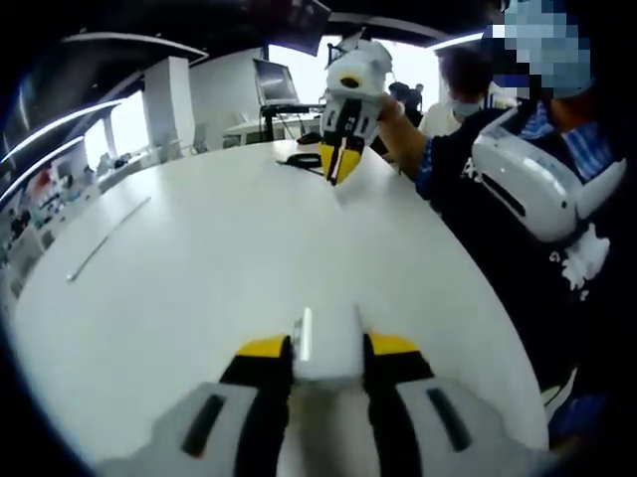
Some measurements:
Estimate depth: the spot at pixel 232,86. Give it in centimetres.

353.6 centimetres.

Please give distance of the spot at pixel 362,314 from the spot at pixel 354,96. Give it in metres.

0.264 metres.

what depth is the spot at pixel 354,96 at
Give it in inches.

9.3 inches.

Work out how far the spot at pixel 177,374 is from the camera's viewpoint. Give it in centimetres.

9.6 centimetres.

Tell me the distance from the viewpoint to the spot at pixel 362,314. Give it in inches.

5.6 inches.

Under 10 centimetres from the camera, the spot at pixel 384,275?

No.

